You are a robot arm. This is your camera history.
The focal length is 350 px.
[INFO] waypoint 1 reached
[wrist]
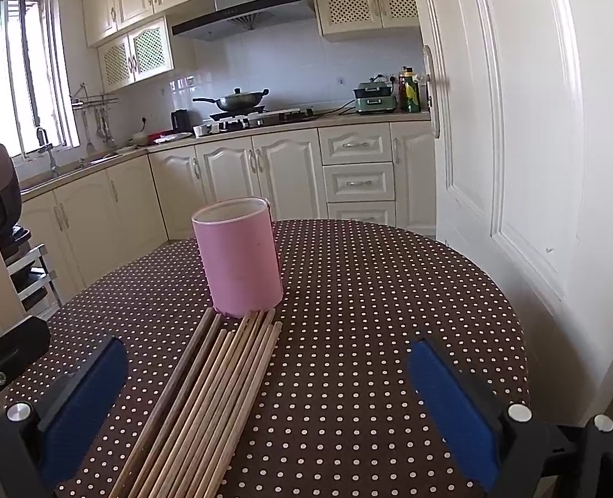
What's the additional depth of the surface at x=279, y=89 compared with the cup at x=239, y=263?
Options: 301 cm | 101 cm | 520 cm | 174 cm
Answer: 174 cm
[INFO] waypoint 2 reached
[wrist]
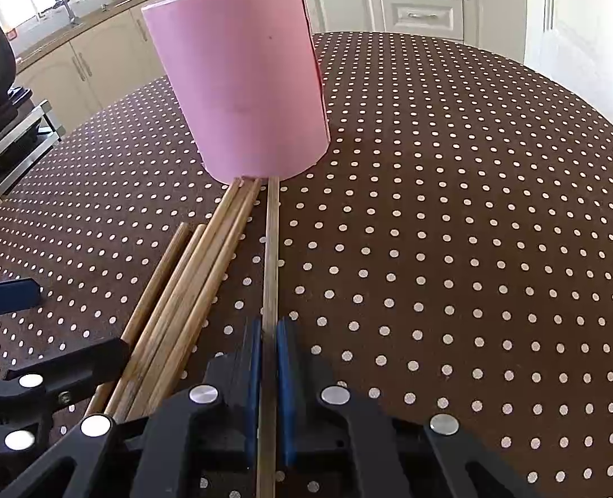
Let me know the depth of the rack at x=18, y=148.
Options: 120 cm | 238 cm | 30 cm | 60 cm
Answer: 60 cm
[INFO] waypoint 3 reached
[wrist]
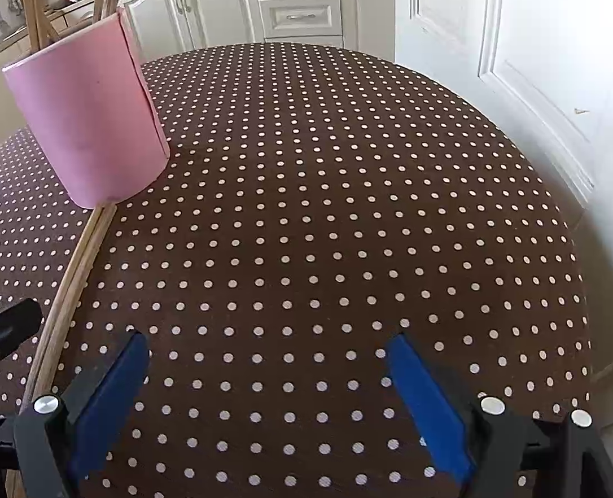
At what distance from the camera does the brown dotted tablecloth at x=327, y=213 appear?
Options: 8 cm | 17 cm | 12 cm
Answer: 17 cm
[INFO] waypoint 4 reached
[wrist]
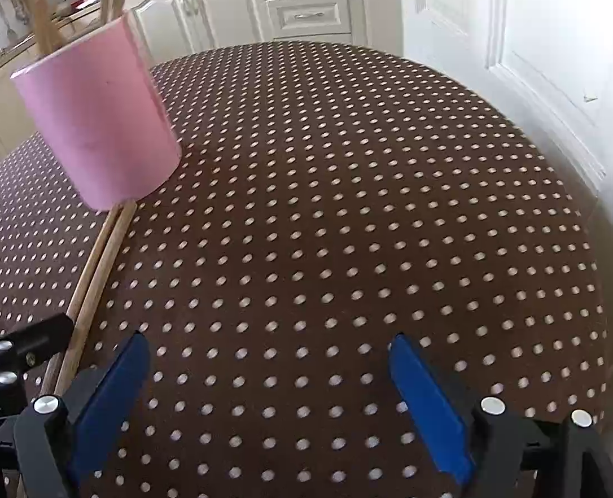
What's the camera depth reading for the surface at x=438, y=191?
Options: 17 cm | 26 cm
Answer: 17 cm
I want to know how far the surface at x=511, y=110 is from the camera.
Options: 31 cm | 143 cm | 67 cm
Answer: 31 cm
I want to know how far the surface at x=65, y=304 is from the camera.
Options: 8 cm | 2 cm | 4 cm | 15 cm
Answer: 15 cm
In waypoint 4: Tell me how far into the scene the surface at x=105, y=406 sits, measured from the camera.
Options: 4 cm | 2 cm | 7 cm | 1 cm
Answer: 7 cm
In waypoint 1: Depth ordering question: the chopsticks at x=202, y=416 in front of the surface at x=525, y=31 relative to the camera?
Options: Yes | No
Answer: Yes
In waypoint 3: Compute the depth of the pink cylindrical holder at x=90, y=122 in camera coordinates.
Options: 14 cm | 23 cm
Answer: 14 cm
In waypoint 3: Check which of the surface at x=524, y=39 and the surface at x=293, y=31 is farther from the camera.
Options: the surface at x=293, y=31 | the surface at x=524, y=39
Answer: the surface at x=293, y=31
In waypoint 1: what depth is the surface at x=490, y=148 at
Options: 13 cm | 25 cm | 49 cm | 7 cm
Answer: 49 cm
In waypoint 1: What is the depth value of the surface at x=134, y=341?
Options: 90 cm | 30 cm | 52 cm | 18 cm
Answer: 30 cm
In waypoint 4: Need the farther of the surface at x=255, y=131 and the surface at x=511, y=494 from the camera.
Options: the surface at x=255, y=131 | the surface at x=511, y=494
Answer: the surface at x=255, y=131
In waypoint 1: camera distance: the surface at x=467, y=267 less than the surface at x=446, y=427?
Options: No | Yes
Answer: No
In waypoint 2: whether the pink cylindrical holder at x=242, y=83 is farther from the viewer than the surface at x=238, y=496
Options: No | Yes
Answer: Yes
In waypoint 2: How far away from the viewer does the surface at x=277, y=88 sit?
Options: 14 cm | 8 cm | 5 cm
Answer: 14 cm
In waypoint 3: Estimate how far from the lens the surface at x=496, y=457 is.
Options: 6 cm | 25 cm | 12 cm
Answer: 6 cm
